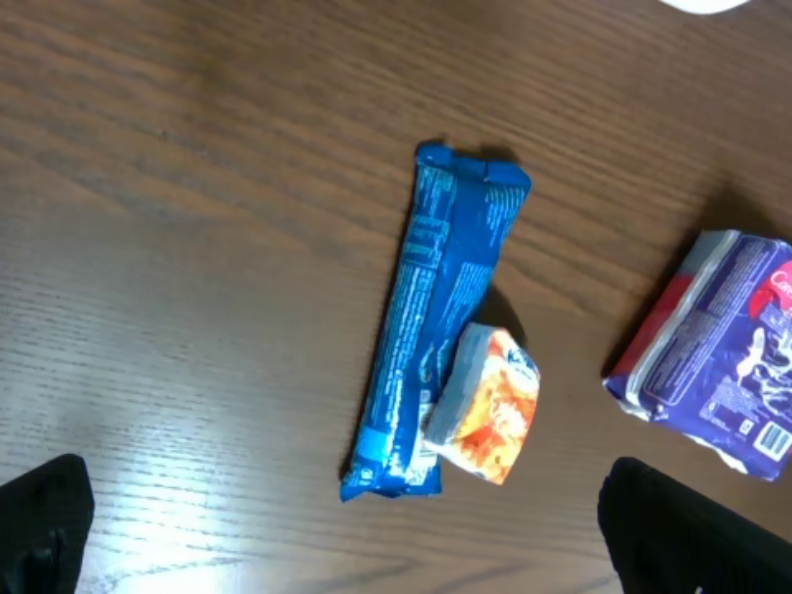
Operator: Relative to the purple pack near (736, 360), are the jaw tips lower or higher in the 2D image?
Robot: Lower
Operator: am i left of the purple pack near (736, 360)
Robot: Yep
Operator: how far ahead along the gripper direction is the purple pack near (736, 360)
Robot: 19 centimetres
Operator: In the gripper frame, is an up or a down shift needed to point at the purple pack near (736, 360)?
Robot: Down
